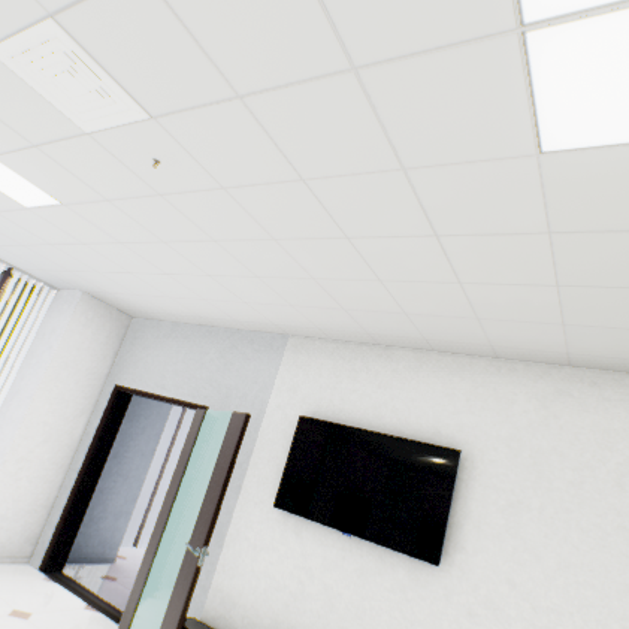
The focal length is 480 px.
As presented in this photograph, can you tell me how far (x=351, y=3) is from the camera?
4.53 ft

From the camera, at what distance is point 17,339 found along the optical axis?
5.82m

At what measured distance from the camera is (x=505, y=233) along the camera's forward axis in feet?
7.19

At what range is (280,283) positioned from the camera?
3.56m

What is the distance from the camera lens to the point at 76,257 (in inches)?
173

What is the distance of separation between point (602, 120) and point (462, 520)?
2.80 metres

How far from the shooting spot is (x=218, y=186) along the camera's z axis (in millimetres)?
2508

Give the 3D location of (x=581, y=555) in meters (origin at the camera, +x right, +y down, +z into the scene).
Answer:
(1.68, 1.51, 2.98)

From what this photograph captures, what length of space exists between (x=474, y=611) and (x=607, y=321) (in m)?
2.05

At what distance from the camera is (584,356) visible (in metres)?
3.23

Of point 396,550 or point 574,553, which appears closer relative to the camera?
point 574,553

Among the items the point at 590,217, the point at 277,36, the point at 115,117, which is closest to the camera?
the point at 277,36

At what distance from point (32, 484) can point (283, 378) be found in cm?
313

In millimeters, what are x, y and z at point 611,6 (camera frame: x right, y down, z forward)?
(727, -752, 1201)

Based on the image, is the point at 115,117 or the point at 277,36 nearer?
the point at 277,36

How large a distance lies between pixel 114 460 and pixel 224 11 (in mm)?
5820

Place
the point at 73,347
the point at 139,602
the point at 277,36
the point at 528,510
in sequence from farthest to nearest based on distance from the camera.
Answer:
the point at 73,347
the point at 139,602
the point at 528,510
the point at 277,36

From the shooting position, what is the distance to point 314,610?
3593 millimetres

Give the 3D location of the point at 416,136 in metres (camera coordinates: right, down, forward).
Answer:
(0.37, -0.65, 1.79)

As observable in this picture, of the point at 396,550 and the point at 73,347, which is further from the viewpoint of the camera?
the point at 73,347

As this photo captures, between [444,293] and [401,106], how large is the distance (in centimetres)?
148

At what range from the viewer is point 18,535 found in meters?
5.11

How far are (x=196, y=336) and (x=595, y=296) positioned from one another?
4.10 meters
